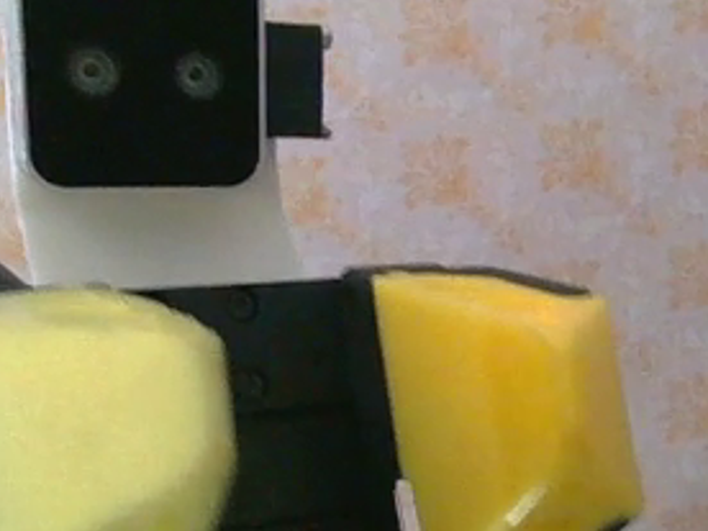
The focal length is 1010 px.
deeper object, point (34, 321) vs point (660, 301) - Point (660, 301)
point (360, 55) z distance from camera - 67.3 cm
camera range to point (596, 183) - 68.1 cm
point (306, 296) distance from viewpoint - 18.4 cm
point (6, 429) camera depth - 10.8 cm
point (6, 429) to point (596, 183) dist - 61.2 cm
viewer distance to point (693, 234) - 68.4 cm
